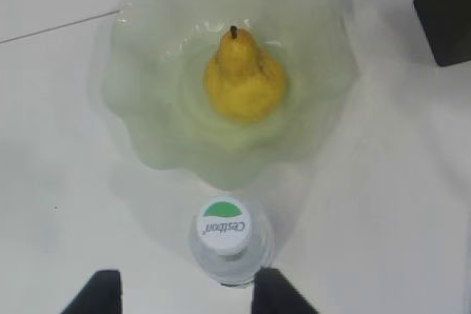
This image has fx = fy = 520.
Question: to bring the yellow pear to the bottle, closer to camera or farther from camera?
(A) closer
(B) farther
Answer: (A)

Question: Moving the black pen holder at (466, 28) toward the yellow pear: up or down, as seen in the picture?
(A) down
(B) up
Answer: (A)

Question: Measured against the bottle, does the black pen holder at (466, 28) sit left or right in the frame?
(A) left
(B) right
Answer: (B)

